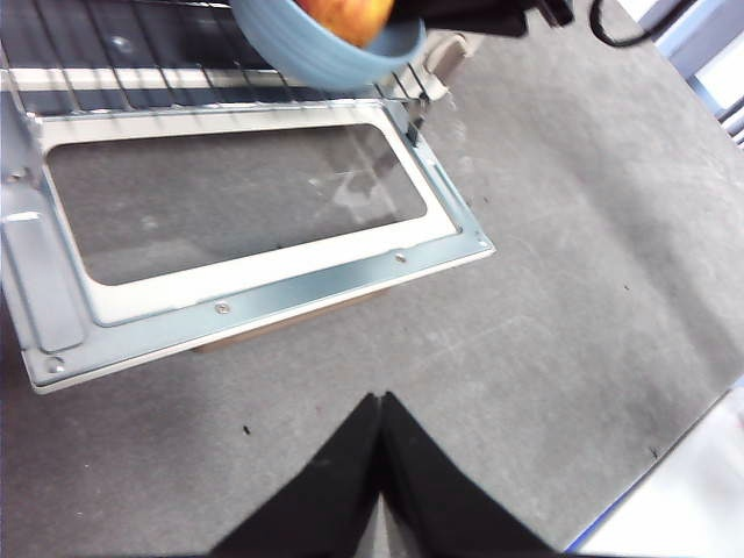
(1) What's the left-right separation from the fingertips to the blue bowl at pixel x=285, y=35? Roughly is fine. Tell me briefly.
Solution: Best guess: 51 mm left.
(2) In this wrist-cam shot, is the apple right of the fingers? Write 1 for yes and 0 for no.
Solution: 0
(3) What's the forward offset of the blue bowl from the fingertips along the tool axis? Roughly is fine. Tell me briefly.
Solution: Something like 201 mm.
(4) Measured only along the gripper's pointing direction, how far away from the fingertips is the apple? Roughly is fine. Tell me briefly.
Solution: About 233 mm, forward only.
